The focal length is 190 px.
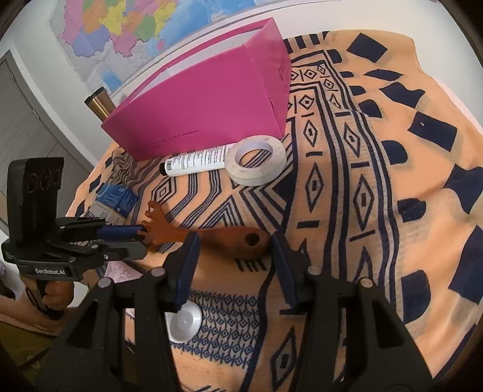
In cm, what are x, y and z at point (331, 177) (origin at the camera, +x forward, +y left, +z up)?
(13.3, -7.7, 0.9)

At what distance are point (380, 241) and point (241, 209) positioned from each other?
0.364 feet

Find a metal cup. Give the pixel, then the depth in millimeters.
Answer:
[100,104], 435 millimeters

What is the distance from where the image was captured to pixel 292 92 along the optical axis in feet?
0.78

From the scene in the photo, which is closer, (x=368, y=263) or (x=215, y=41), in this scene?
(x=368, y=263)

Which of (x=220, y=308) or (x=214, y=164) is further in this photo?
(x=214, y=164)

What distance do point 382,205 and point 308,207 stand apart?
0.186 ft

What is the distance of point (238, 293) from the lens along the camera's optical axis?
0.10 meters

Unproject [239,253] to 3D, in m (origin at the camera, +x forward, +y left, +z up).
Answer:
(0.118, -0.004, -0.042)

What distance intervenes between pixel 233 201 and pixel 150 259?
101 millimetres

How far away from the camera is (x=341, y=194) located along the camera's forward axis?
12.1cm

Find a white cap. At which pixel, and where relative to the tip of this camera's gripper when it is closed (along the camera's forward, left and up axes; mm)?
(183,324), offset (-34, 35, -53)

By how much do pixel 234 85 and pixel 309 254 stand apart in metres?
0.15

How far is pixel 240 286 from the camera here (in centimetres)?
11.0

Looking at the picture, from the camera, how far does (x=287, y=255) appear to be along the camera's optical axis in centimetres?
8.9

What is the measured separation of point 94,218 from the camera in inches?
7.18

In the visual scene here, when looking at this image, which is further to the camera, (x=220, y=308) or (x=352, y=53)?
(x=352, y=53)

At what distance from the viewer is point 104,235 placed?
163 millimetres

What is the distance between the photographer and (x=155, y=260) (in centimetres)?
15.8
